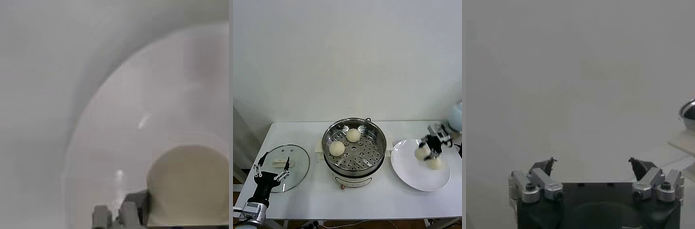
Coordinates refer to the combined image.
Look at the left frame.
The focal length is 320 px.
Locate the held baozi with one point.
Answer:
[191,184]

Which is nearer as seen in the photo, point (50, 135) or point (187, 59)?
point (187, 59)

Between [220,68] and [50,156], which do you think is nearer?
[220,68]

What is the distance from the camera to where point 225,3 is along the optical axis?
1.021 ft

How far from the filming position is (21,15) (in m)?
0.338

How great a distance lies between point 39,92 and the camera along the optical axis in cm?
33.1

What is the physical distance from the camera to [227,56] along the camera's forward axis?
11.40 inches

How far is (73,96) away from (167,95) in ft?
0.300

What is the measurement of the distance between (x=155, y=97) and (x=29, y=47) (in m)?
0.132

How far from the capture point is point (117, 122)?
0.306 meters

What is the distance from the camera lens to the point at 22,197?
1.069 ft

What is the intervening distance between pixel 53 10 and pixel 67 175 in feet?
0.525

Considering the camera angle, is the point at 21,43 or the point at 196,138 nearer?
the point at 196,138

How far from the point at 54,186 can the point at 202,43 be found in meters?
0.195

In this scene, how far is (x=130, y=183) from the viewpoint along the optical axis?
0.308 m

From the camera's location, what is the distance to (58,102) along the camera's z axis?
328 mm

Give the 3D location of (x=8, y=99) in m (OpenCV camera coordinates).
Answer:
(-0.098, -0.014, 0.335)

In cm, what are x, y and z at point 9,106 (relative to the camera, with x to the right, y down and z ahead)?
(-9.7, -0.7, 33.4)
